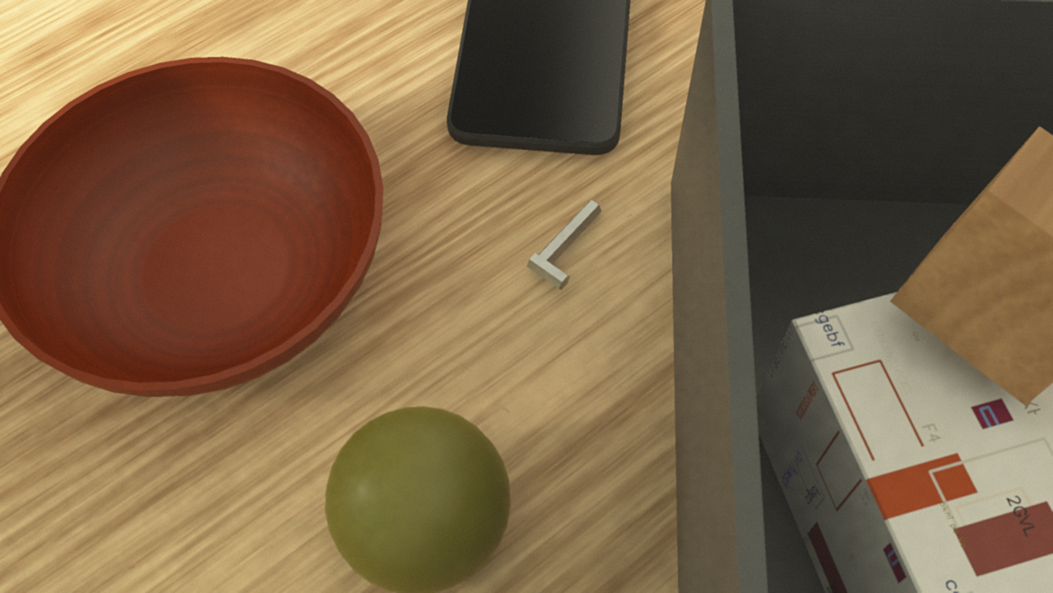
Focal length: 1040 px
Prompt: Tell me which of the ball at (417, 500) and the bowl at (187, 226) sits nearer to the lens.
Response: the ball

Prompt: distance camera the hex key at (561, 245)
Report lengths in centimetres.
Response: about 43.3cm

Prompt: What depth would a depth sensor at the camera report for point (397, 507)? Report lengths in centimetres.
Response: about 32.3cm

